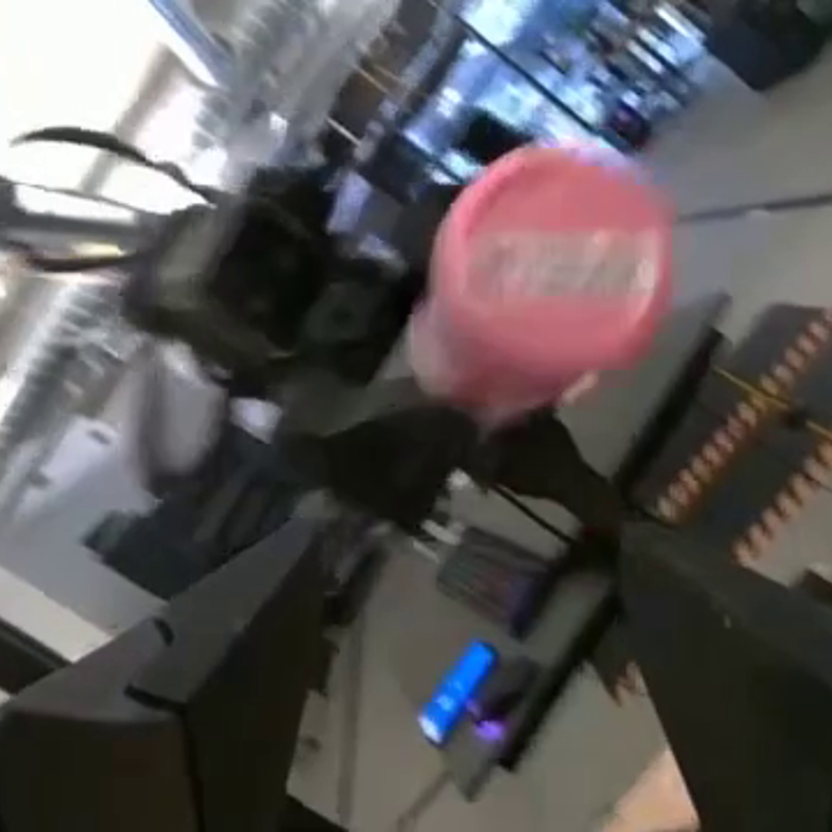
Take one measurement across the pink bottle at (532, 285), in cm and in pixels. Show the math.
Physical size ≈ 4.1 cm
Edges: (433, 257), (657, 322)
Size in pixels = √((657 − 433)² + (322 − 257)²) = 233 px
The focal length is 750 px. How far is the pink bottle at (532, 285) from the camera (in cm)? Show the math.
Distance from the camera = focal length × physical size / size in pixels = 750 × 4.1 / 233 = 13.2 cm
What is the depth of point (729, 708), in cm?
7.8
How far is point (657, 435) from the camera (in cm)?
103.1
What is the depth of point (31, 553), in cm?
484.3
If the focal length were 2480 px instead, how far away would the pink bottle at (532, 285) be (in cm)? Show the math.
Distance from the camera = focal length × physical size / size in pixels = 2480 × 4.1 / 233 = 43.6 cm
